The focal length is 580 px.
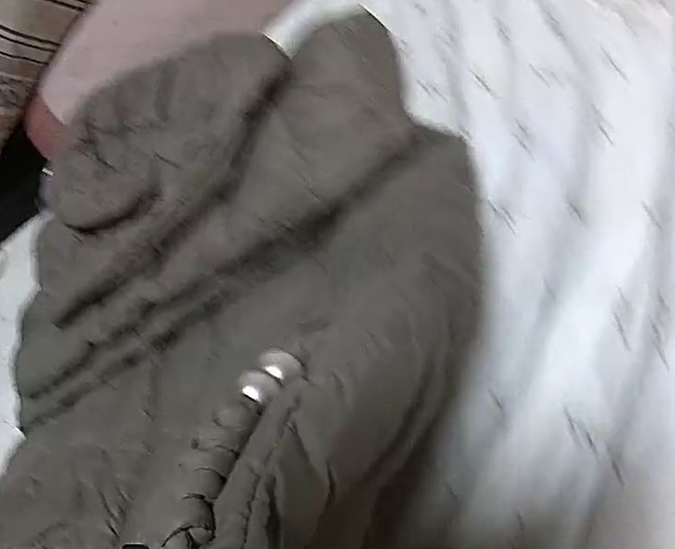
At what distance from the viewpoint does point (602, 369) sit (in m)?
0.230

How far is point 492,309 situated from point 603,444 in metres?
0.095

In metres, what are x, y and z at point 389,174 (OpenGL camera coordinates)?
(0.033, 0.060, -0.342)

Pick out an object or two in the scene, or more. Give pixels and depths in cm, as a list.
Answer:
- jacket (237, 255): 37.8 cm

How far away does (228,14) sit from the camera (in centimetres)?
66.7

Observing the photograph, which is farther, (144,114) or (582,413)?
(144,114)

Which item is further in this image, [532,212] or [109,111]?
[109,111]

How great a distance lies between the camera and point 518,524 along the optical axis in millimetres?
217

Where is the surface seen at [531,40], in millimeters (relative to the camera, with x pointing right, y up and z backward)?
(144, 168, -367)

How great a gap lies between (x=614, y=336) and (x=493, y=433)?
72 mm

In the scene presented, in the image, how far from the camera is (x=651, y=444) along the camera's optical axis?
196 millimetres

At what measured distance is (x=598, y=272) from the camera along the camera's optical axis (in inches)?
9.98

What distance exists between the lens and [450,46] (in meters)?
0.416

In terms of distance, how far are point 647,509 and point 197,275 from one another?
0.313 meters

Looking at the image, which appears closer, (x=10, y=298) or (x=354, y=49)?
(x=354, y=49)

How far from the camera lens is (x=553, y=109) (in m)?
0.323

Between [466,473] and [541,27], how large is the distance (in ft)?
1.004

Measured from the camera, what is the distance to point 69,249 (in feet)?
1.528
